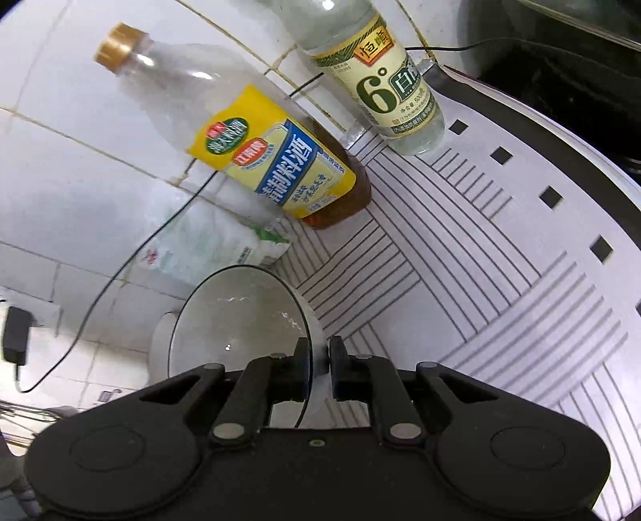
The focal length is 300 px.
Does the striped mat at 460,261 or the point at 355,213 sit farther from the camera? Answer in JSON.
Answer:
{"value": "point at 355,213"}
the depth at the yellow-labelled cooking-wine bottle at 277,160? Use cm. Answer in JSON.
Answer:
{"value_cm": 21}
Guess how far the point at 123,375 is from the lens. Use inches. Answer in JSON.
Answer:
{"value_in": 18}
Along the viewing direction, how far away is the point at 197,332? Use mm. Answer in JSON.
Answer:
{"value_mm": 186}
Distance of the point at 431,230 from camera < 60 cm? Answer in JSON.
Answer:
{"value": true}
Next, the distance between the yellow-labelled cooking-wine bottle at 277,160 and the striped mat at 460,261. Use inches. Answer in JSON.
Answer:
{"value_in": 6}
